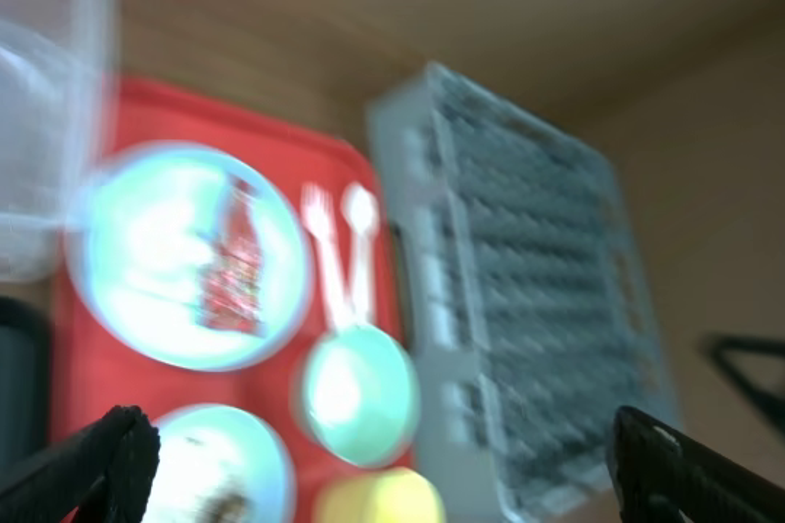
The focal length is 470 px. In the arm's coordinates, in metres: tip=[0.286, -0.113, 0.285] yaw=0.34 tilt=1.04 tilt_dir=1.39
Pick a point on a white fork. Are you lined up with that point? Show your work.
White fork: pixel (317, 201)
Going straight down, the gripper lands at: (87, 443)
Error right in the image ≈ 0.159 m
Error up in the image ≈ 0.239 m
Image right, in the arm's axes = (cos(yaw), sin(yaw)) = (cos(0.34), sin(0.34)) = (0.943, 0.333)
Image up, in the arm's axes = (-sin(yaw), cos(yaw)) = (-0.333, 0.943)
Move = error right × image right + error up × image up = 0.159 × (0.943, 0.333) + 0.239 × (-0.333, 0.943) = (0.070, 0.278) m
New position = tip + move = (0.286, -0.113) + (0.070, 0.278) = (0.356, 0.165) m
Length of the move = √(0.070² + 0.278²) = 0.287 m
Lined up (within 0.02 m)? 0.287 ≥ 0.02, so no
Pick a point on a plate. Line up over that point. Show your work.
Plate: pixel (150, 211)
Going straight down, the gripper lands at: (87, 443)
Error right in the image ≈ 0.007 m
Error up in the image ≈ 0.174 m
Image right, in the arm's axes = (cos(yaw), sin(yaw)) = (cos(0.34), sin(0.34)) = (0.943, 0.333)
Image up, in the arm's axes = (-sin(yaw), cos(yaw)) = (-0.333, 0.943)
Move = error right × image right + error up × image up = 0.007 × (0.943, 0.333) + 0.174 × (-0.333, 0.943) = (-0.051, 0.166) m
New position = tip + move = (0.286, -0.113) + (-0.051, 0.166) = (0.235, 0.053) m
Length of the move = √((-0.051)² + 0.166²) = 0.174 m
Lined up already (within 0.02 m)? 0.174 ≥ 0.02, so no
